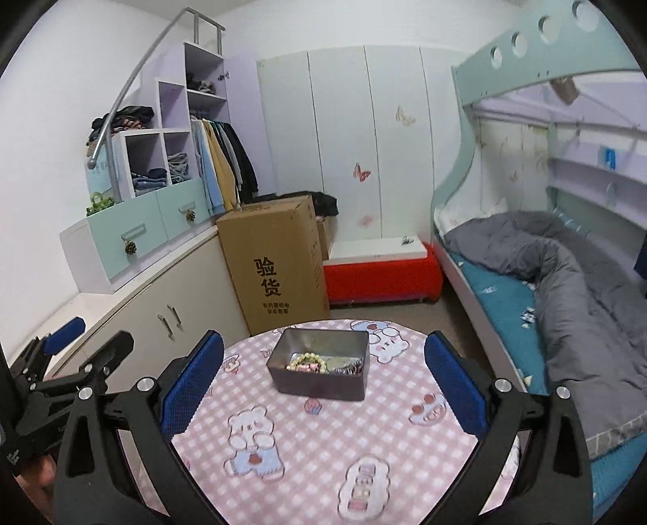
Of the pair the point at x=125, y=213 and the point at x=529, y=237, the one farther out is the point at x=529, y=237.
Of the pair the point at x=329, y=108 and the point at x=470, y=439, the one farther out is the point at x=329, y=108.
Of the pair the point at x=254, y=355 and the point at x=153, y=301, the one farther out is the point at x=153, y=301.
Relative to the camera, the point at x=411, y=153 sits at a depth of 1526 millimeters.
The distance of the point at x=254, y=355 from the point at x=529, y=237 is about 1382 millimeters.
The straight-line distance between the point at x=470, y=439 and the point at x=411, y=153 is 1690 millimeters.
